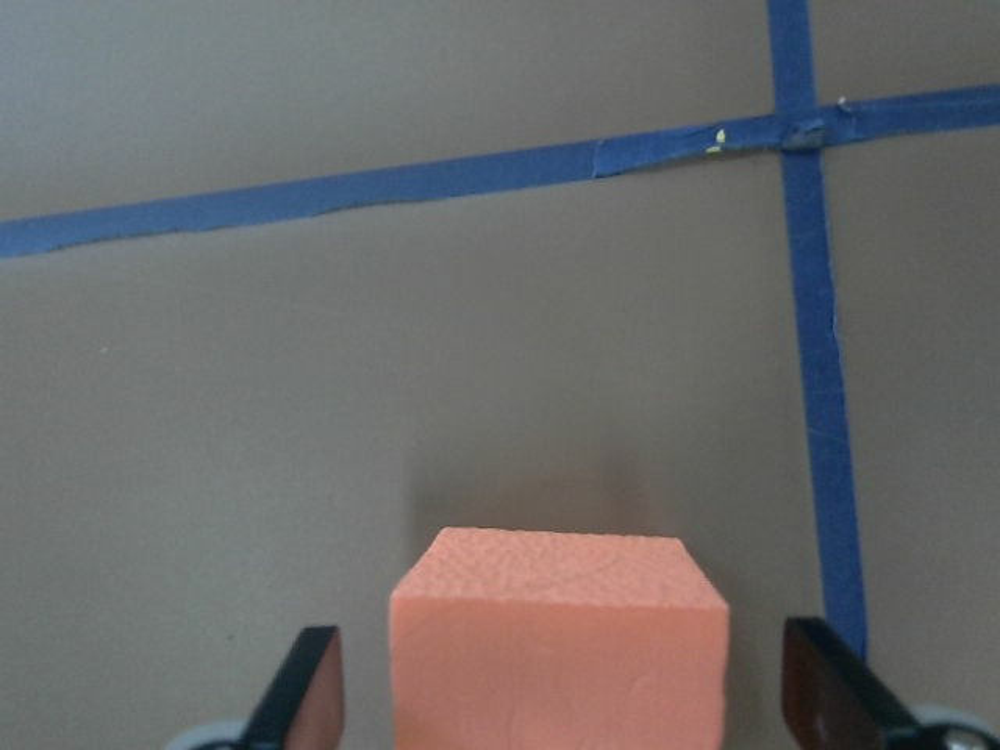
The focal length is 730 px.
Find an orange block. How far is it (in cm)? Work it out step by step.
Pixel: (536, 639)
Opposite edges: (391, 639), (727, 639)
Size in pixels = 727 − 391 = 336 px
True size ≈ 5.7 cm
Depth = focal length × true size ÷ size in pixels = 730 × 5.7 ÷ 336 = 12.4 cm
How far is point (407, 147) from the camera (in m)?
0.184
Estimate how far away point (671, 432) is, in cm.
18.0
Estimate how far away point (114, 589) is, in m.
0.192
